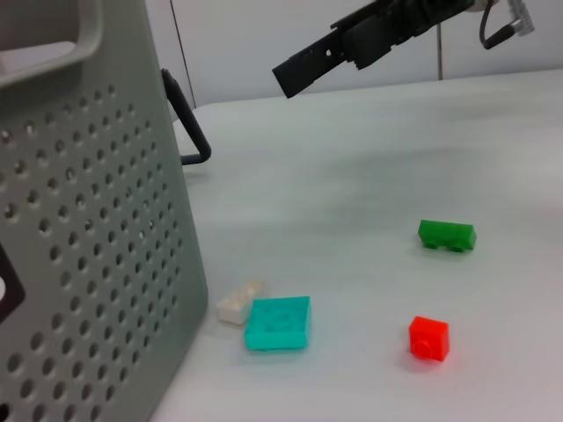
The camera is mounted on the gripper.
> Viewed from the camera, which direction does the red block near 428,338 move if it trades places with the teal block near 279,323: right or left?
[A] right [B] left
[B] left
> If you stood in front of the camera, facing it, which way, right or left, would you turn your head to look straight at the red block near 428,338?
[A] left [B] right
[A] left
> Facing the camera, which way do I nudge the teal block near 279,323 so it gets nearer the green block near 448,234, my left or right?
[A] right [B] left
[B] left
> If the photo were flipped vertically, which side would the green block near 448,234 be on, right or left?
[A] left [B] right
[B] right
